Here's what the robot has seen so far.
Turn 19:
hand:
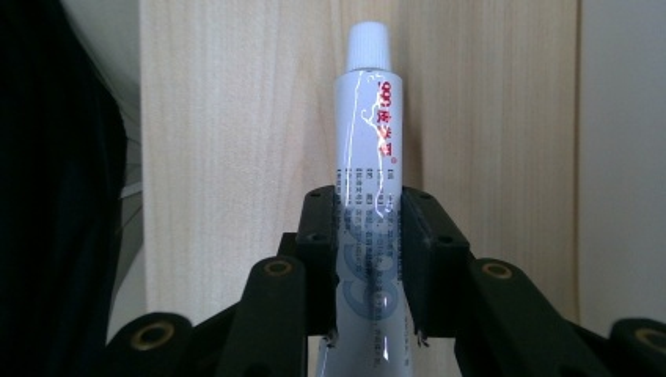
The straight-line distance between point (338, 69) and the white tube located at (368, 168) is 6.1 cm.
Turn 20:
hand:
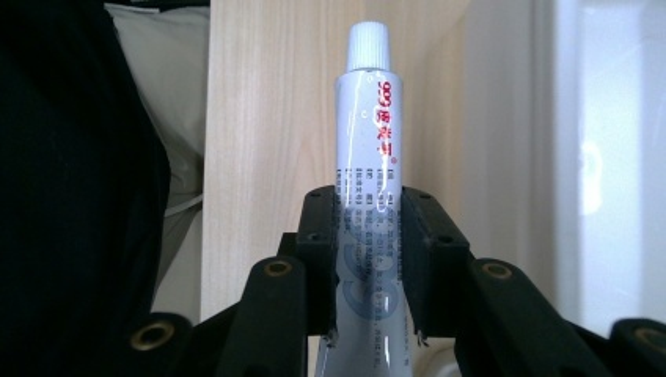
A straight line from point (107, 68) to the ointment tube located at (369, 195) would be 30.7 cm long.
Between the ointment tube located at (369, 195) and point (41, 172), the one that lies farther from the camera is point (41, 172).
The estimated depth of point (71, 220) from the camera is 25.3 cm.
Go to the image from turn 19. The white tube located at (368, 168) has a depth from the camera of 9.7 cm.
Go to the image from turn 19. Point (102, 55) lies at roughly 23.1 cm from the camera.
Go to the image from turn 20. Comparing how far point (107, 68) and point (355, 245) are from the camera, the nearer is point (355, 245).
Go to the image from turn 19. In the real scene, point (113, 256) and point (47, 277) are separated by 3.5 cm, point to point.
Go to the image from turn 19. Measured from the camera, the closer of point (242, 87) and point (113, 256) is point (242, 87).
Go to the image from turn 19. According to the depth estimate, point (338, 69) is 14.0 cm from the camera.
